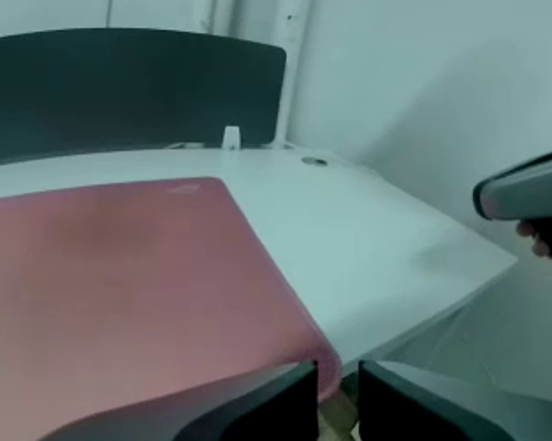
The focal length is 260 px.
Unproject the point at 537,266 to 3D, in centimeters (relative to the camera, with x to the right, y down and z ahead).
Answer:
(45.5, 7.6, 32.4)

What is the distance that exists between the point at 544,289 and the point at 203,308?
53.9cm

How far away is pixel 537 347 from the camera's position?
31.5cm

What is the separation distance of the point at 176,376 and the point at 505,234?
21.37 inches

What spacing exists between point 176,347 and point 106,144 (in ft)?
1.750

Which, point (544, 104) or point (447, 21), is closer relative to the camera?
point (544, 104)

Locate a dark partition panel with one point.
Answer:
(102, 85)

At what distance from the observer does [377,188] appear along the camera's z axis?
520 millimetres

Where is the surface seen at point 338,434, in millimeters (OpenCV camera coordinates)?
(179, 725, 718)

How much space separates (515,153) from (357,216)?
0.327 meters

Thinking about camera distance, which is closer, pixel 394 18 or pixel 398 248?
pixel 398 248

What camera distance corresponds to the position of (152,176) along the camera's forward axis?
0.453m

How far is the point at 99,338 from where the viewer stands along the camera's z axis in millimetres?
170

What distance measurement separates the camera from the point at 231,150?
2.120ft

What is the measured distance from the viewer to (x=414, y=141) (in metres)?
0.542

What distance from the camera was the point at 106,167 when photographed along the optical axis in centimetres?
47.3

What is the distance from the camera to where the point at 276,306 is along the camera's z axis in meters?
0.216
